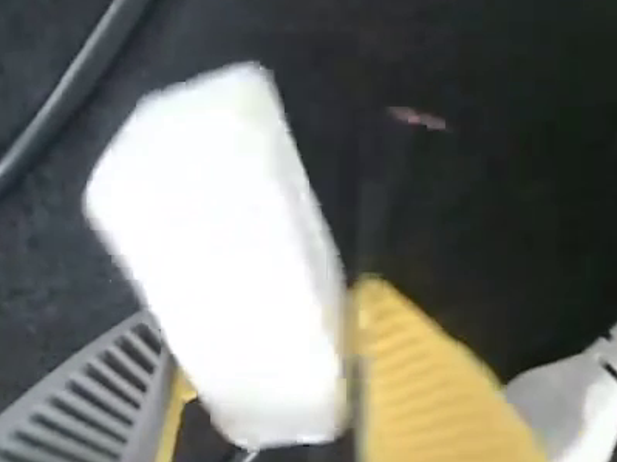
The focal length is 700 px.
Measure how far the white block at pixel [221, 237] and the surface at [276, 125] are from each other. (in cm)
1.6 cm
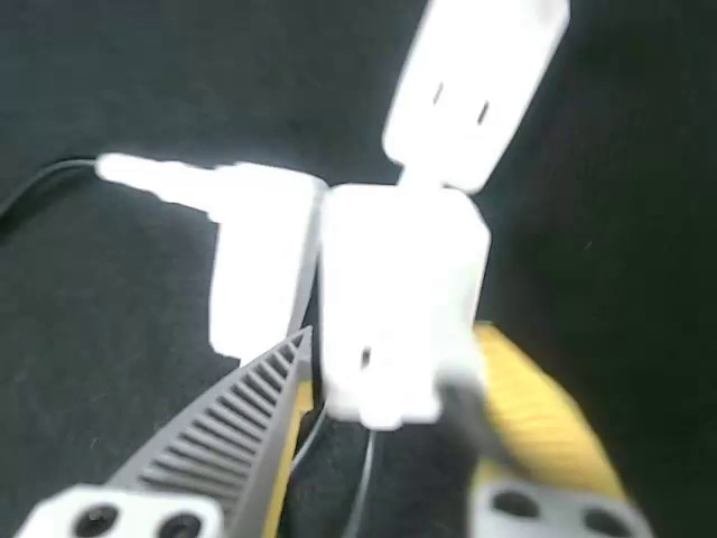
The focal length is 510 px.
Measure how far the surface at [177, 250] and the blurred white plug at pixel [393, 290] are from each other. (in cm)
7.3 cm
